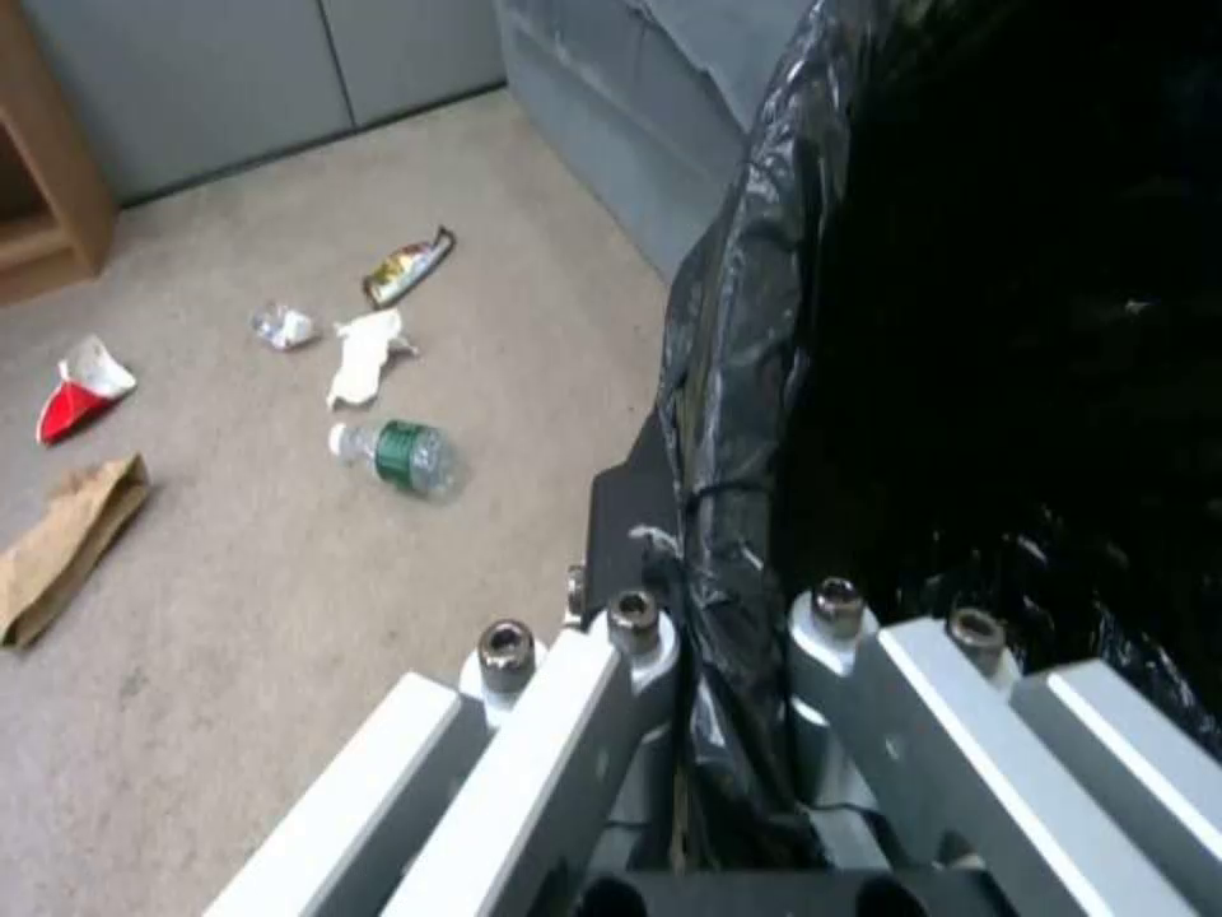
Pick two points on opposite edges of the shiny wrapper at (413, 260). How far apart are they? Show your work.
Real size ≈ 18.5 cm
Opposite edges: (368, 301), (448, 230)
Apparent size = sqrt((448 - 368)^2 + (301 - 230)^2) = 107 px
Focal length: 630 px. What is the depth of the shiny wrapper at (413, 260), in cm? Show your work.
Depth = focal length * real size / apparent size = 630 * 18.5 / 107 = 108.9 cm
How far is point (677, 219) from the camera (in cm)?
83.5
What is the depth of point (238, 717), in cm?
58.1
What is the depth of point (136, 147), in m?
1.378
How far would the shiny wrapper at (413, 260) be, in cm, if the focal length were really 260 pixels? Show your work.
Depth = focal length * real size / apparent size = 260 * 18.5 / 107 = 45.0 cm
